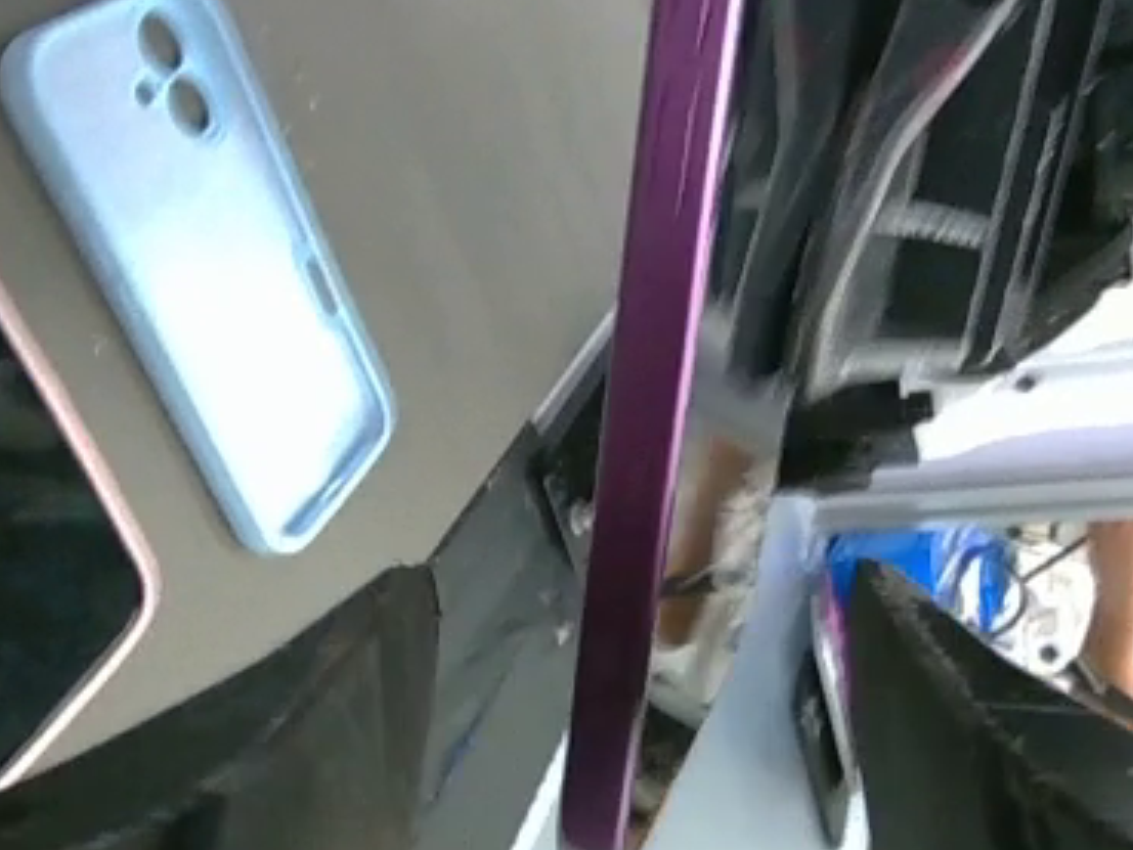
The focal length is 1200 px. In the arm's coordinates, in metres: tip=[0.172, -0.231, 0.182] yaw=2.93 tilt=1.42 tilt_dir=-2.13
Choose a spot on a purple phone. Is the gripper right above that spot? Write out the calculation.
Purple phone: at (627, 535)
Spot straight below the gripper: (634, 592)
Error right in the picture ≈ -0.031 m
Error up in the picture ≈ -0.002 m
Picture right, in the arm's axes = (cos(yaw), sin(yaw)) = (cos(2.93), sin(2.93)) = (-0.978, 0.210)
Picture up, in the arm's axes = (-sin(yaw), cos(yaw)) = (-0.210, -0.978)
Move = error right × picture right + error up × picture up = -0.031 × (-0.978, 0.210) + (-0.002) × (-0.210, -0.978) = (0.031, -0.005) m
Target = tip + move = (0.172, -0.231) + (0.031, -0.005) = (0.203, -0.236) m
Distance to move = √(0.031² + (-0.005)²) = 0.031 m
Lined up (within 0.02 m)? 0.031 ≥ 0.02, so no
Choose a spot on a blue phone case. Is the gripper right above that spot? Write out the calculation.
Blue phone case: at (136, 105)
Spot straight below the gripper: (634, 592)
Error right in the picture ≈ 0.056 m (measured in the arm's xy plane; from this camera angle, the point appears left of the landing spot)
Error up in the picture ≈ 0.151 m
Picture right, in the arm's axes = (cos(yaw), sin(yaw)) = (cos(2.93), sin(2.93)) = (-0.978, 0.210)
Picture up, in the arm's axes = (-sin(yaw), cos(yaw)) = (-0.210, -0.978)
Move = error right × picture right + error up × picture up = 0.056 × (-0.978, 0.210) + 0.151 × (-0.210, -0.978) = (-0.086, -0.136) m
Target = tip + move = (0.172, -0.231) + (-0.086, -0.136) = (0.086, -0.367) m
Distance to move = √((-0.086)² + (-0.136)²) = 0.161 m
Lined up (within 0.02 m)? 0.161 ≥ 0.02, so no
